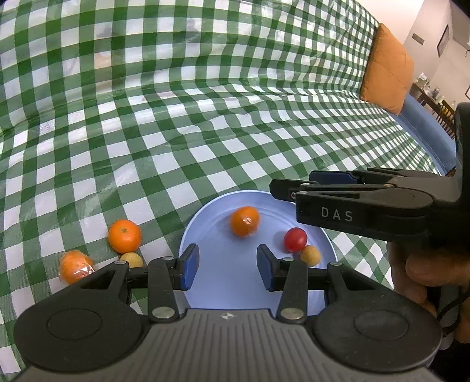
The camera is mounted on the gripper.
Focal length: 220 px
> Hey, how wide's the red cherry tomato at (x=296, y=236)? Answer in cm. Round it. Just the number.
3
